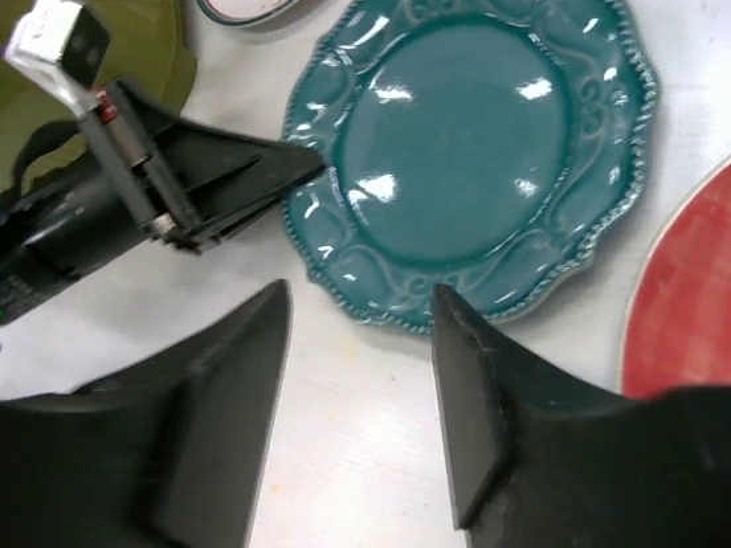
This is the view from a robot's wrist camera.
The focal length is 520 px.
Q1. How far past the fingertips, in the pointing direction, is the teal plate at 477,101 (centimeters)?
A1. 14.4 cm

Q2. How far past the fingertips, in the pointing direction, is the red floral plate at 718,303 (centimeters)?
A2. 1.8 cm

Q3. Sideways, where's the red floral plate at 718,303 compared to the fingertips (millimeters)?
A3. 128 mm right

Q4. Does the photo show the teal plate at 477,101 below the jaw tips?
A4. no

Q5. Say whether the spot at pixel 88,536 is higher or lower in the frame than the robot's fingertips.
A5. lower

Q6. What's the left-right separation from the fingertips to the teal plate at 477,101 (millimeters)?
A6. 55 mm right

